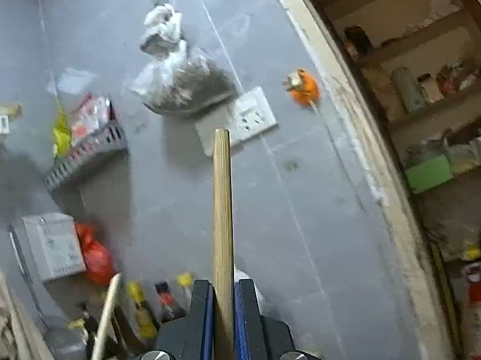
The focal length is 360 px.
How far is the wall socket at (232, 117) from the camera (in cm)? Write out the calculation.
True size ≈ 9.0 cm
Endpoints: (225, 103), (243, 141)
Size in pixels = √((243 - 225)² + (141 - 103)²) = 42 px
Depth = focal length · true size / size in pixels = 360 · 9.0 / 42 = 77.1 cm
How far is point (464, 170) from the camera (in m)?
1.483
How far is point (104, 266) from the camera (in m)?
0.893
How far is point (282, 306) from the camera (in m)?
0.722
